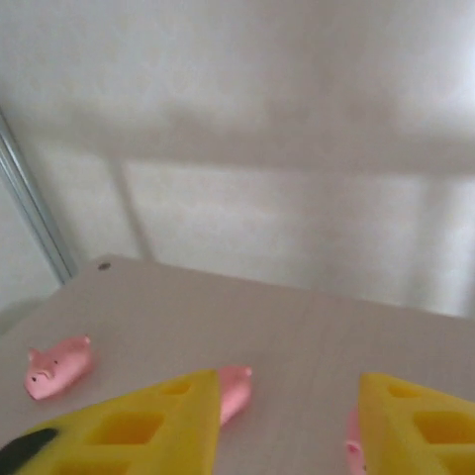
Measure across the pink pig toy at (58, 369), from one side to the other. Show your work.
Actual span: about 3.0 cm
Opposite edges: (53, 347), (64, 389)
Span in the image = sqrt((64 - 53)^2 + (389 - 347)^2) = 43 px
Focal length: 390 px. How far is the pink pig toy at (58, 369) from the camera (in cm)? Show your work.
Distance from the camera = focal length * actual span / span in the image = 390 * 3.0 / 43 = 27.2 cm
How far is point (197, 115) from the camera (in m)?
0.516
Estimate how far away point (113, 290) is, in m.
0.366
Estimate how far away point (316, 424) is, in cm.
24.0
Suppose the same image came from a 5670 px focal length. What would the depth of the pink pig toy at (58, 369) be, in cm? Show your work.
Distance from the camera = focal length * actual span / span in the image = 5670 * 3.0 / 43 = 395.6 cm
